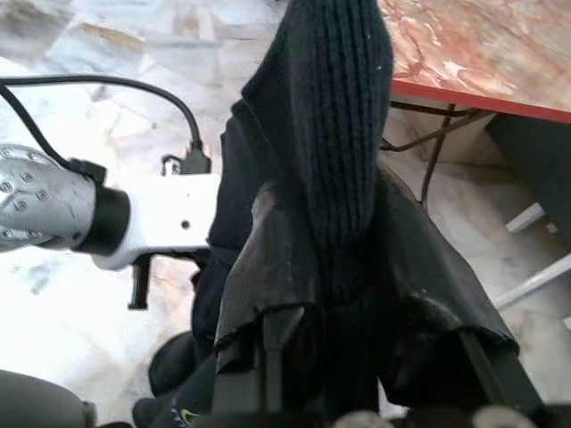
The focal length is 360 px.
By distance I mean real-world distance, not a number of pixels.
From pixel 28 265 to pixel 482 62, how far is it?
1.050 metres

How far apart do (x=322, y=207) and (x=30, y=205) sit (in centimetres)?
22.8

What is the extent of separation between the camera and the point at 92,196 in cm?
25.5

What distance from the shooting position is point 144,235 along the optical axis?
271 millimetres

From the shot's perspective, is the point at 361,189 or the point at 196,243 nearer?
the point at 361,189

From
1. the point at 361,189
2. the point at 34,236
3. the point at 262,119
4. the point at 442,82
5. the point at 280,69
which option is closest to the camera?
the point at 361,189

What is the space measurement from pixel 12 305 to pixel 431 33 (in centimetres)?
102.6

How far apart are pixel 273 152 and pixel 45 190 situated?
19.3cm

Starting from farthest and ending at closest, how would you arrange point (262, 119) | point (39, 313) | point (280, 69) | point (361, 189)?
point (39, 313)
point (262, 119)
point (280, 69)
point (361, 189)

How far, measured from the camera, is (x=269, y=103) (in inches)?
4.05

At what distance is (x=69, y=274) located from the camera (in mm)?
867

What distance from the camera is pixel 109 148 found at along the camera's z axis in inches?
43.42

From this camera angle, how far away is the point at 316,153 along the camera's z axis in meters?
0.064

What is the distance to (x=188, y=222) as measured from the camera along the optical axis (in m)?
0.271

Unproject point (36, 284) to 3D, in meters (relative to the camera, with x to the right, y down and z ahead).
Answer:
(-0.590, 0.173, 0.835)

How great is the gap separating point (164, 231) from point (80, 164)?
0.077 metres

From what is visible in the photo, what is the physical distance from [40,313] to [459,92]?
3.112 ft

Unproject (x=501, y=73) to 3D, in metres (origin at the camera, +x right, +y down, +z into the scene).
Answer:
(0.354, -0.228, 0.591)

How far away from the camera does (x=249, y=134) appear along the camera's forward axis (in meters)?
0.118

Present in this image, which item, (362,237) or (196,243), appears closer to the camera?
(362,237)

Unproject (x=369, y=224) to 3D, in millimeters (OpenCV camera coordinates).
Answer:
(15, 3, 68)

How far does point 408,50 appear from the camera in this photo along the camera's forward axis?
54.4 centimetres
